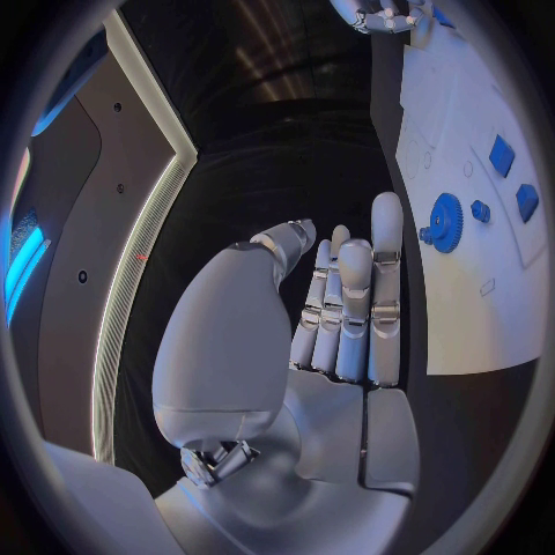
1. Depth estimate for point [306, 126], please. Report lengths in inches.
40.6
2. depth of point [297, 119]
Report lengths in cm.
108.0
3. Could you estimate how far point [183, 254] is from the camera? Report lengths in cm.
99.2
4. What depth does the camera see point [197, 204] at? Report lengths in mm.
1141
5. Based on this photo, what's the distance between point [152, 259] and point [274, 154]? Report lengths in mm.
1258
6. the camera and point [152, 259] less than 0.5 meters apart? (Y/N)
N
